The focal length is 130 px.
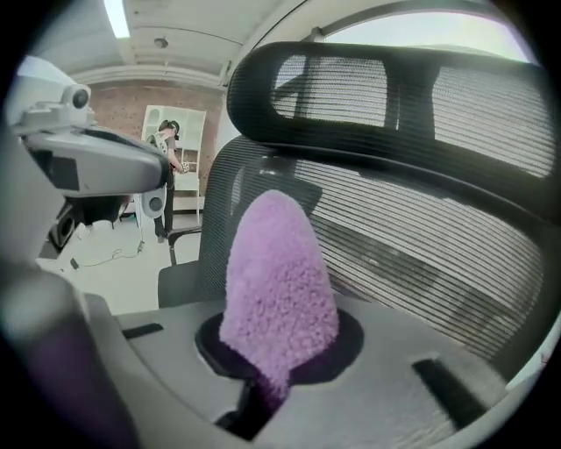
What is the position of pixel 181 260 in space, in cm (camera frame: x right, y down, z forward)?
(-111.6, 45.9, 119.6)

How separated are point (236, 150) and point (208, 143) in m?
2.834

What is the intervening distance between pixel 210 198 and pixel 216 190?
0.017m

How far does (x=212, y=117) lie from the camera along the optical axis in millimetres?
2056

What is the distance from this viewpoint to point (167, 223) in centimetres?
138.1

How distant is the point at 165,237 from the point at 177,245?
9.69 inches

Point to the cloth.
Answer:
(280, 281)

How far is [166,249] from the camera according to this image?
1.273 meters

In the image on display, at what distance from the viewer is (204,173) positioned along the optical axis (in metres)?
2.375

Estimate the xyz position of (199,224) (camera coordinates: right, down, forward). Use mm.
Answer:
(-1465, 87, 2084)

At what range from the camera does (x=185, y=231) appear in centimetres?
61.9

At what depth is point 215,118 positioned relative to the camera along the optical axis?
2096 mm

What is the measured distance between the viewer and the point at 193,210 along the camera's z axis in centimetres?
249.0

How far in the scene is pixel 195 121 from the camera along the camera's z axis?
1.751 metres
